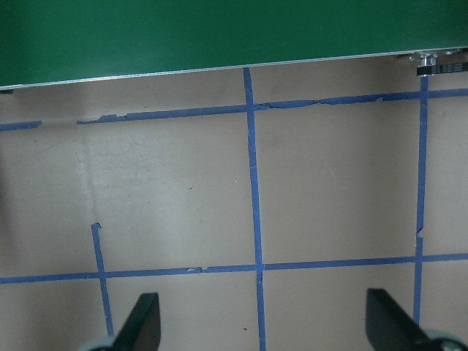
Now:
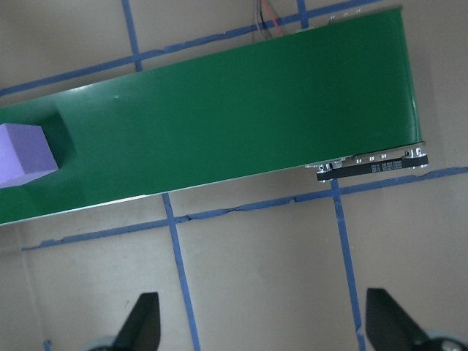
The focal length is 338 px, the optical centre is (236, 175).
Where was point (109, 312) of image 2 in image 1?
[168, 198]
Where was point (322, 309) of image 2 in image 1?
[388, 210]
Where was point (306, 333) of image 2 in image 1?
[369, 233]
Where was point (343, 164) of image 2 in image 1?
[448, 59]
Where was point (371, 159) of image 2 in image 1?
out of view
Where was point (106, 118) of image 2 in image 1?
out of view
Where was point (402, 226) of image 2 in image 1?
out of view
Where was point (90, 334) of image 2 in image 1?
[144, 219]
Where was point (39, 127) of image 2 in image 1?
out of view
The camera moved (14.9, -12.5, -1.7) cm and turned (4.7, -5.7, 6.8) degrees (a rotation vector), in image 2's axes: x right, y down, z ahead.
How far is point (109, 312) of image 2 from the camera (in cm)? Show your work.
In image 1: (168, 198)
Lens distortion: small
Corrected for the turn = (168, 198) rotated by (-4.7, 5.7, -6.8) degrees = (207, 231)
Parallax in x = 207 - 109 = 98 px
Pixels from centre = 207 - 236 = -29 px
Depth = (focal length * move right - pixels from centre * move ahead) / parallax = (338 * 14.9 - (-29) * (-1.7)) / 98 = (5036.2 - 49.3) / 98 = 4986.9 / 98 = 50.9 cm
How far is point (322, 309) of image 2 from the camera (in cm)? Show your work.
In image 1: (388, 210)
Lens distortion: small
Corrected for the turn = (388, 210) rotated by (-4.7, 5.7, -6.8) degrees = (437, 219)
Parallax in x = 437 - 322 = 115 px
Pixels from centre = 437 - 236 = 201 px
Depth = (focal length * move right - pixels from centre * move ahead) / parallax = (338 * 14.9 - 201 * (-1.7)) / 115 = (5036.2 - (-341.7)) / 115 = 5377.9 / 115 = 46.8 cm
